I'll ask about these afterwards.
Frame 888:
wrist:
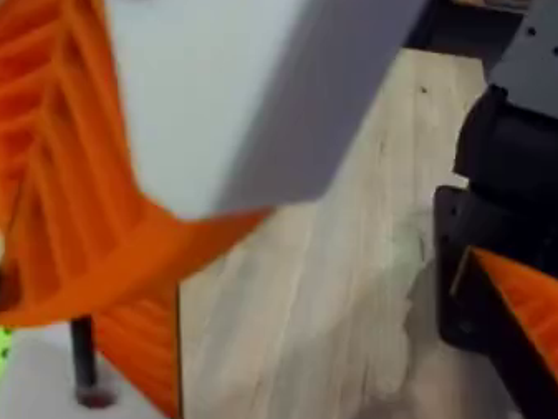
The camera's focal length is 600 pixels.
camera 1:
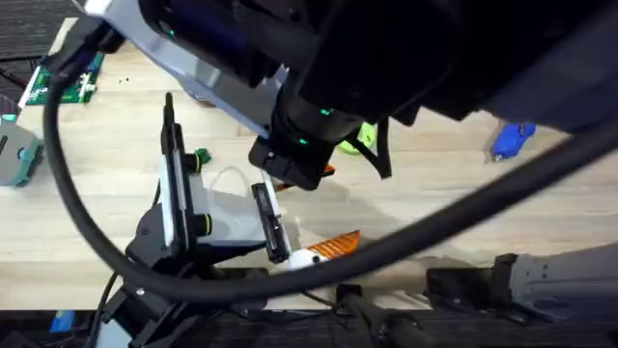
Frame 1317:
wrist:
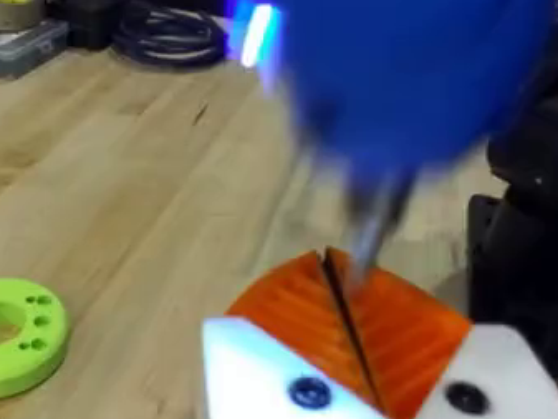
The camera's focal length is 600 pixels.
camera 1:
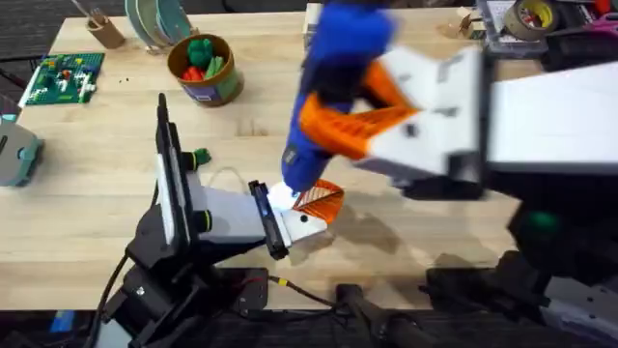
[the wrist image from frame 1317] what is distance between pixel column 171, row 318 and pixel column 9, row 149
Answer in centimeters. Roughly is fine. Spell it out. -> Twenty-seven centimetres.
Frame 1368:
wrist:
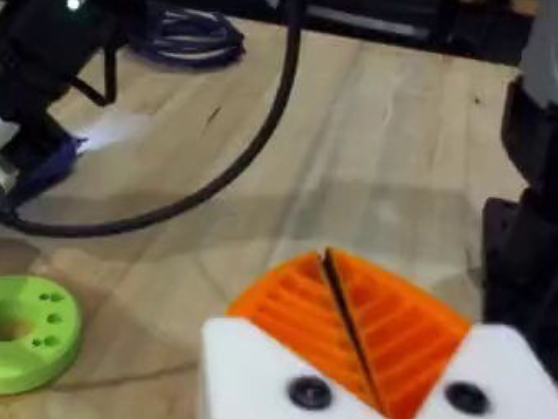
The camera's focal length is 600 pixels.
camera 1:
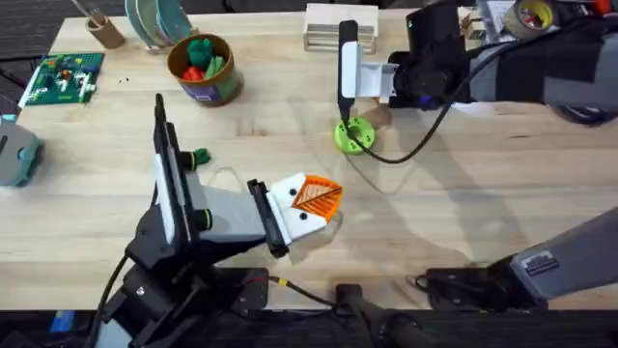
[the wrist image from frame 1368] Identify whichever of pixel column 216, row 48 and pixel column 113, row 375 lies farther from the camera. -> Pixel column 216, row 48.
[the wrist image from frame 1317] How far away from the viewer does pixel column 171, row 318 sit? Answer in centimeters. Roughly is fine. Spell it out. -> Forty centimetres.
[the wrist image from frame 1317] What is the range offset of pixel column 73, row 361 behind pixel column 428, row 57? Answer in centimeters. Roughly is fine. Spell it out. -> Twenty-seven centimetres.
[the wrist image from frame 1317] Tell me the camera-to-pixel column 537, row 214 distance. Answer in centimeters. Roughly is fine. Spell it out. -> Forty-three centimetres.
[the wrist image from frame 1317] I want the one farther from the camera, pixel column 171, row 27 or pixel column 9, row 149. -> Pixel column 171, row 27.
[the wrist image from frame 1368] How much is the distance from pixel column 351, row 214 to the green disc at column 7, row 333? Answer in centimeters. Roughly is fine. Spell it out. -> Thirty centimetres.
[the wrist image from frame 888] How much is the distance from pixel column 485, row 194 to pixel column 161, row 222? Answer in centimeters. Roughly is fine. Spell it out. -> Thirty-nine centimetres.
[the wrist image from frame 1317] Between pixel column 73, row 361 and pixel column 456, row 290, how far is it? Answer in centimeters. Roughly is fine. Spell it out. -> Twenty-eight centimetres.
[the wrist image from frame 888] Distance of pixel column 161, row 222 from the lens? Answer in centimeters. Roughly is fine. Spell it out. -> Ten centimetres.
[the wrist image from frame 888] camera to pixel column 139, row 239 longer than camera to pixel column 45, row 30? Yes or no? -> No.
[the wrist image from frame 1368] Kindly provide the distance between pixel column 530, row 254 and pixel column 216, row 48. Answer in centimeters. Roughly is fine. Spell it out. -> Forty-six centimetres.
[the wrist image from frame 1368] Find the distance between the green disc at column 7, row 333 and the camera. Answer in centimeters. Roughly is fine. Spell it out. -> Thirty-six centimetres.
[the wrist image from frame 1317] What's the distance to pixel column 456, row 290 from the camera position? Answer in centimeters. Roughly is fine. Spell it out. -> Forty-seven centimetres.
